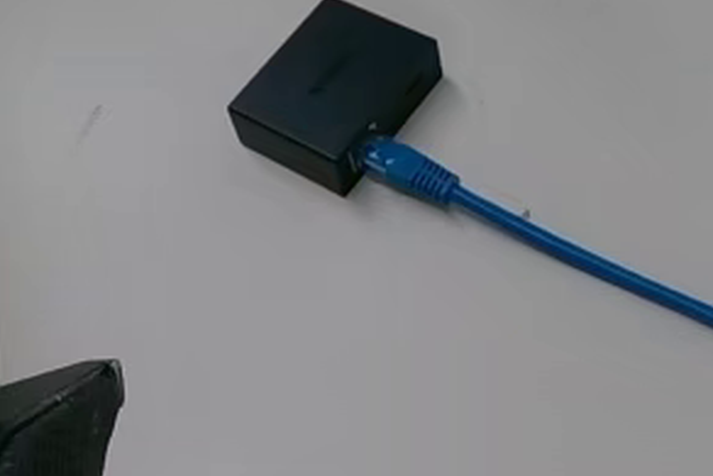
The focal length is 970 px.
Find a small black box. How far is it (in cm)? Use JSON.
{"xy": [352, 74], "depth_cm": 28.6}
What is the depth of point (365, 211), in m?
0.28
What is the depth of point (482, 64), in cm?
29.9
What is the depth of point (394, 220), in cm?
27.9
